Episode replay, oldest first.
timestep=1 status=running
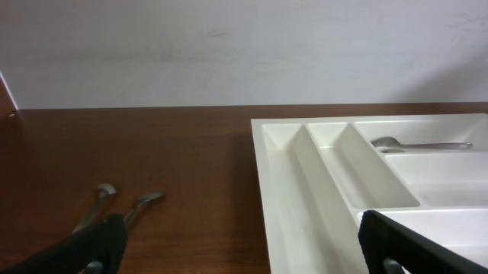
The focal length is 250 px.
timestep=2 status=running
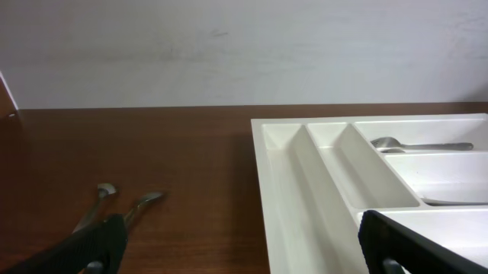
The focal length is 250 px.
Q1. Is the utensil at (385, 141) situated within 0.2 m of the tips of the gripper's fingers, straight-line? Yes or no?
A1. no

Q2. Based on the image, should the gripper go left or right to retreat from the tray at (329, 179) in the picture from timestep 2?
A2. left

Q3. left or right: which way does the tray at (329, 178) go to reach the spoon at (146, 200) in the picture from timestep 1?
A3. left

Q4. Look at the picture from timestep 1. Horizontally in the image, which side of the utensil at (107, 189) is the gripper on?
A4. right

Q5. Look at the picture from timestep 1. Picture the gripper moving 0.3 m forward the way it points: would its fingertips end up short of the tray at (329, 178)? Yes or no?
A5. no

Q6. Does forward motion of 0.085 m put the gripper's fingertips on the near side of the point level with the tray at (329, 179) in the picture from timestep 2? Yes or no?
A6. yes

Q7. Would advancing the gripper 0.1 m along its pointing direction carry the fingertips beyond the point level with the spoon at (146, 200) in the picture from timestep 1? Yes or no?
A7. no

